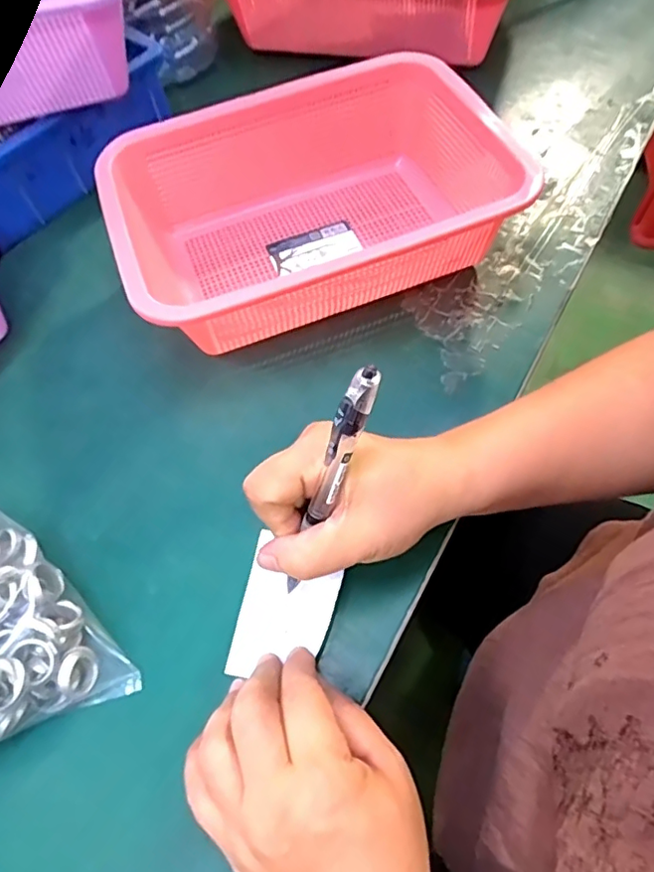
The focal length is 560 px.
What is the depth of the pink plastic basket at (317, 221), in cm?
39.7
